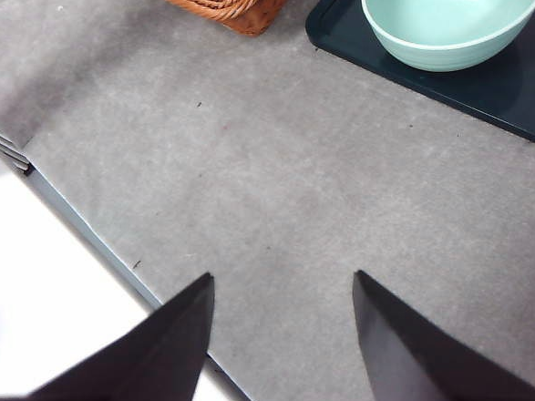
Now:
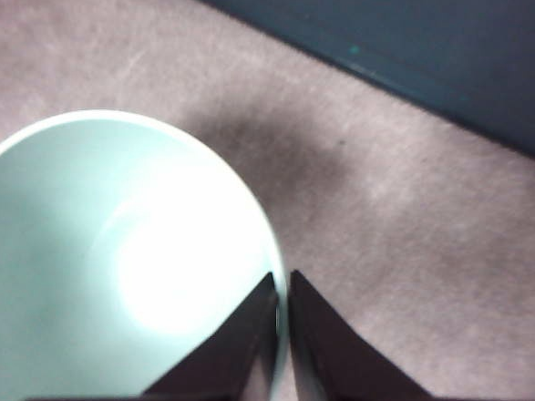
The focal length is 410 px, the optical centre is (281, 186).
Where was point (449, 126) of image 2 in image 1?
[473, 119]
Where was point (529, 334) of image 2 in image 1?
[514, 228]
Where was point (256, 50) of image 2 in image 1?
[365, 80]
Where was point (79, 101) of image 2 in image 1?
[263, 103]
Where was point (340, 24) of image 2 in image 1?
[414, 67]
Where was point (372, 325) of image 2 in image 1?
[419, 220]
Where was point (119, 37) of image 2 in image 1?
[290, 73]
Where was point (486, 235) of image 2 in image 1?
[491, 175]
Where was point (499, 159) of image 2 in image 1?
[501, 136]
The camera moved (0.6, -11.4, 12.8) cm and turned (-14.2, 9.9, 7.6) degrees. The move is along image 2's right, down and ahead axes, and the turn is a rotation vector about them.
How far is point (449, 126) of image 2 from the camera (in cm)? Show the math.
Same point in image 1: (473, 119)
Lens distortion: small
With the camera's turn undone = (473, 119) rotated by (14.2, -9.9, -7.6) degrees = (387, -5)
Parallax in y = -5 − 126 = -131 px
Pixels from centre = -5 − 186 = -191 px
Depth = (focal length × move down − pixels from centre × move ahead) ÷ parallax = (410 × (-11.4) − (-191) × 12.8) ÷ (-131) = (-4674 − (-2444.8)) ÷ (-131) = -2229.2 ÷ (-131) = 17.0 cm
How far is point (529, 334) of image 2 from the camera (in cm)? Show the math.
Same point in image 1: (514, 228)
Lens distortion: small
With the camera's turn undone = (514, 228) rotated by (14.2, -9.9, -7.6) degrees = (427, 102)
Parallax in y = 102 − 334 = -232 px
Pixels from centre = 102 − 186 = -84 px
Depth = (focal length × move down − pixels from centre × move ahead) ÷ parallax = (410 × (-11.4) − (-84) × 12.8) ÷ (-232) = (-4674 − (-1075.2)) ÷ (-232) = -3598.8 ÷ (-232) = 15.5 cm
